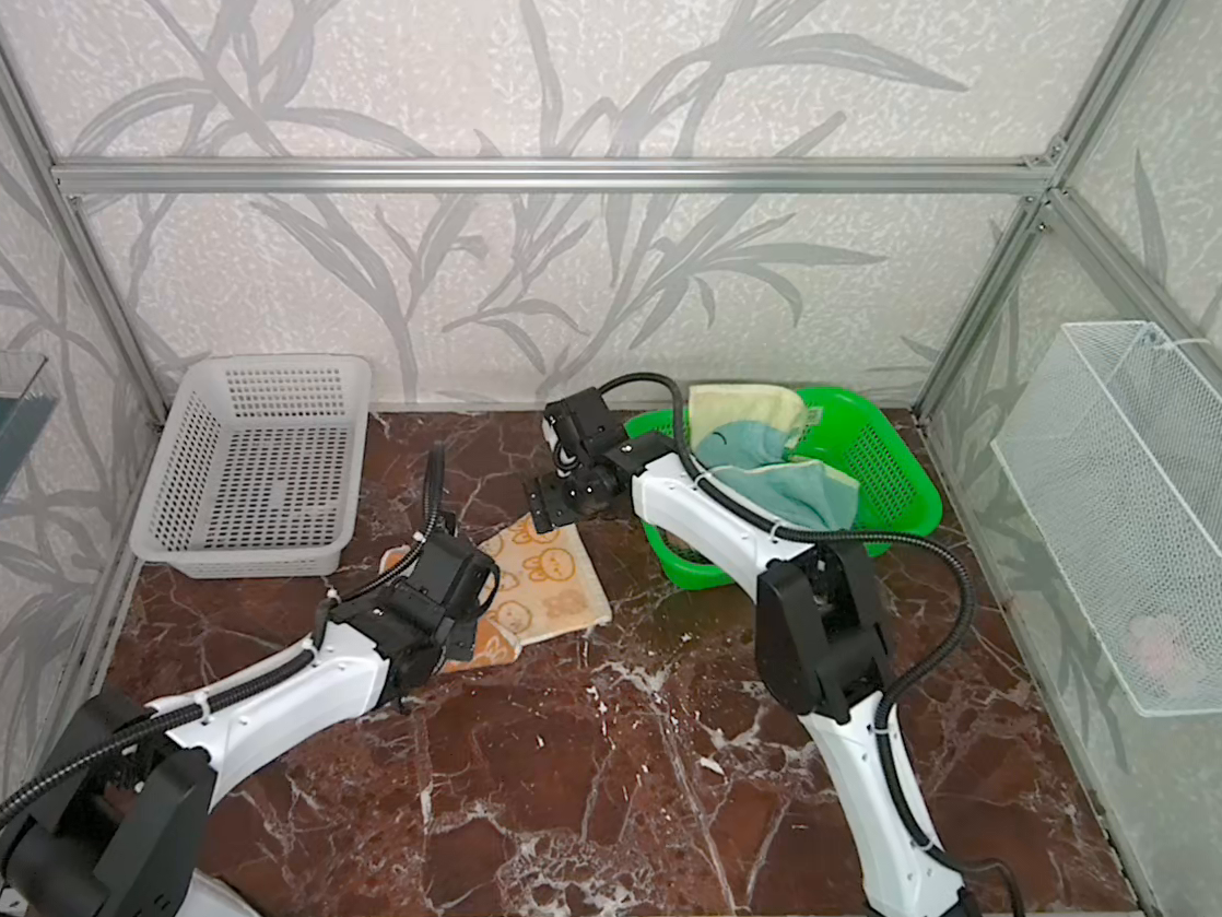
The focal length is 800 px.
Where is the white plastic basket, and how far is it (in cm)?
(259, 473), 115.6 cm
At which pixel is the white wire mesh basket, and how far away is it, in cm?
(1166, 584), 80.3 cm
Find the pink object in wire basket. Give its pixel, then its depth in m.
(1158, 648), 0.769 m
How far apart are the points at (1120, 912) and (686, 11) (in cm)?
102.4
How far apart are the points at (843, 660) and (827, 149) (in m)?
0.655
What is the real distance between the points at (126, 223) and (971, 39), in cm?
101.8
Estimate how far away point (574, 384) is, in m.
1.253
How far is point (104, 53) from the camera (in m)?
0.874
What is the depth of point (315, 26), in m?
0.860
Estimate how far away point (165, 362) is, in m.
1.202
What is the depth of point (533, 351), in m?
1.210
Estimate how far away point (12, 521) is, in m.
0.927
